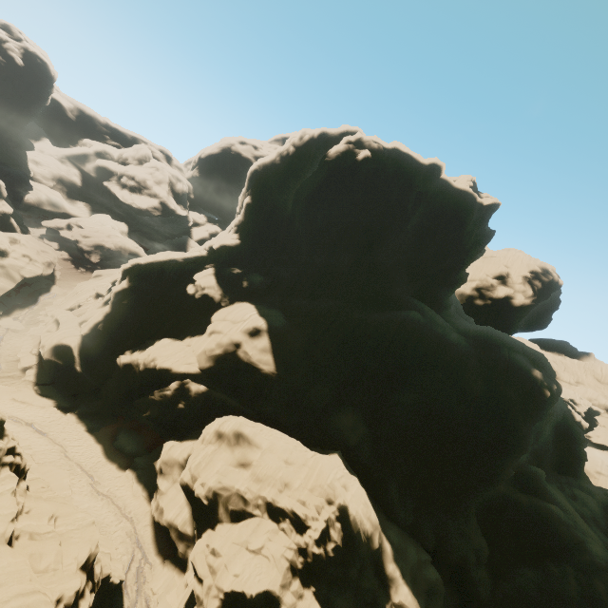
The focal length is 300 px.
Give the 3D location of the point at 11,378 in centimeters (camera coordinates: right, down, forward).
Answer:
(-3261, 833, 3394)

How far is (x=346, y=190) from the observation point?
116ft

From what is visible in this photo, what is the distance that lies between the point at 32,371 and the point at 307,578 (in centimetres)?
3704

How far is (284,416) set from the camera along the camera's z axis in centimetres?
3086

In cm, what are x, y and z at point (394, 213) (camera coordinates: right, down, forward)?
(1123, -1123, 3762)

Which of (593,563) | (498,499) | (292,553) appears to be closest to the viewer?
(292,553)

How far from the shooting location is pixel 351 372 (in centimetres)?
3497

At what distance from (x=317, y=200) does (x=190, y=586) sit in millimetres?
36105

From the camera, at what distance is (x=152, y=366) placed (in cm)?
3064

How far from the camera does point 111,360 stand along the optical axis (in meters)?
34.9

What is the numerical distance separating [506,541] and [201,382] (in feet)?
114

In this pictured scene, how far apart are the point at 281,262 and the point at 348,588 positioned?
3364 cm

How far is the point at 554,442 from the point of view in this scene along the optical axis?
138ft

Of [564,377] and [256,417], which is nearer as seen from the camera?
[256,417]

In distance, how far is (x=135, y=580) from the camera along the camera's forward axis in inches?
833

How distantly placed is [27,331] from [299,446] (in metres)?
40.8

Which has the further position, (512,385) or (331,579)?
(512,385)

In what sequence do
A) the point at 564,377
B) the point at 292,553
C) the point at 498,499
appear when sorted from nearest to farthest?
the point at 292,553 → the point at 498,499 → the point at 564,377

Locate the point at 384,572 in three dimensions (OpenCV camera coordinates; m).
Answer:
(5.74, 19.17, 21.72)

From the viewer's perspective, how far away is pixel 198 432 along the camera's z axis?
96.5ft

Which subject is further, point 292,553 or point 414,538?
point 414,538

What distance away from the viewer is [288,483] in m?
21.5

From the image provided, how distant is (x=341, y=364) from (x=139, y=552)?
23.8 meters
